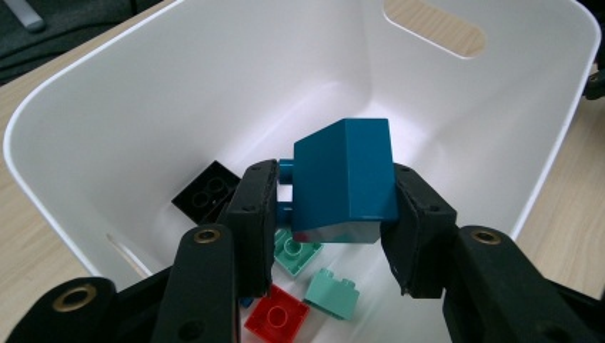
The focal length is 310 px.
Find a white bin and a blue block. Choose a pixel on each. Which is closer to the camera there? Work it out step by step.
White bin: pixel (231, 75), depth ~ 22.5 cm
Blue block: pixel (341, 169), depth ~ 9.2 cm
Comparison: 9.2 < 22.5
Closer to the camera: blue block
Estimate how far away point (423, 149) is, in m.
0.292
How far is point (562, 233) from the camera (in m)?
0.265
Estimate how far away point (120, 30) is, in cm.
36.7
